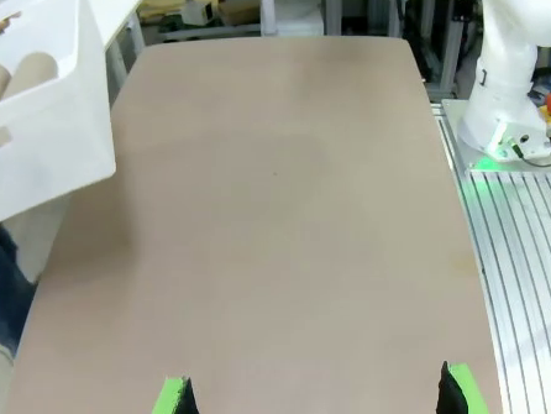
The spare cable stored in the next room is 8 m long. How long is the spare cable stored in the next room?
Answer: 8 m
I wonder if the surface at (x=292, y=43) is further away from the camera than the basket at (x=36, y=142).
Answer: yes
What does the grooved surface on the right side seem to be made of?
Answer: It seems to be made of silvery metal, perhaps aluminum.
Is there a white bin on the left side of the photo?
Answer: Yes, there is.
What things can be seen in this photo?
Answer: A mostly bare tan tabletop, a white bin with tan tube-like items in it, the white base of a robot arm, a grooved metal surface, and two green-and-black gripper fingertips.
